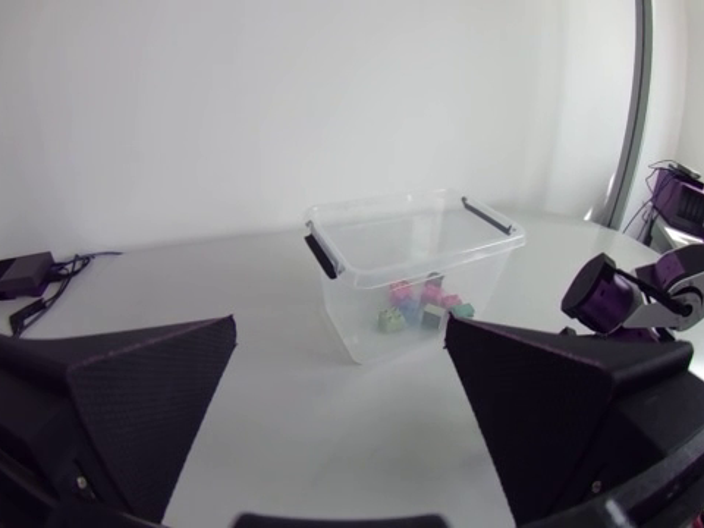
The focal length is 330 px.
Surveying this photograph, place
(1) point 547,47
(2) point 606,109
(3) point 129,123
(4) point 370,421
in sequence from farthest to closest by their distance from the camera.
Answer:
1. (2) point 606,109
2. (1) point 547,47
3. (3) point 129,123
4. (4) point 370,421

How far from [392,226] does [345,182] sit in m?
0.29

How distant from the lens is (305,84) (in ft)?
2.06

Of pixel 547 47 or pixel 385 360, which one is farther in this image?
pixel 547 47

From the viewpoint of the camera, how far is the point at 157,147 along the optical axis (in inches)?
23.52

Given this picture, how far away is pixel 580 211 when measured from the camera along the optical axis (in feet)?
3.77

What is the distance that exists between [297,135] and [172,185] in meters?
0.30

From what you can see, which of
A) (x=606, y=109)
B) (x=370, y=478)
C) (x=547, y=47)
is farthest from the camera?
(x=606, y=109)

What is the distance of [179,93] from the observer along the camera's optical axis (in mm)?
552

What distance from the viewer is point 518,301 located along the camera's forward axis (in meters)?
0.58

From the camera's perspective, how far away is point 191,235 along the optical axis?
734 mm

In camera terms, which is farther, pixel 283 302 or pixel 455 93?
pixel 455 93

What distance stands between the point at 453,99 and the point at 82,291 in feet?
3.25

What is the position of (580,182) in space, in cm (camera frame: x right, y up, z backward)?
(90.4, 30.1, -106.0)

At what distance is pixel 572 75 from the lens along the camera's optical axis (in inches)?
31.09

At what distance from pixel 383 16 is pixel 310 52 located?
0.618ft

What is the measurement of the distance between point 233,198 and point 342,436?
0.57 meters

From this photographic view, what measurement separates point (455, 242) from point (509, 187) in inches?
21.20

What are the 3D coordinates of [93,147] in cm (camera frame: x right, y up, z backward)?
(-57.4, 24.7, -53.8)

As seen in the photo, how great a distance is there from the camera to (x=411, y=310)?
1.404 feet

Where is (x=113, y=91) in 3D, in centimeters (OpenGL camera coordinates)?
(-50.0, 35.2, -49.4)

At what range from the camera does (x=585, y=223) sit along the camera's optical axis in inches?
34.85

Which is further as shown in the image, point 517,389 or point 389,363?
point 389,363
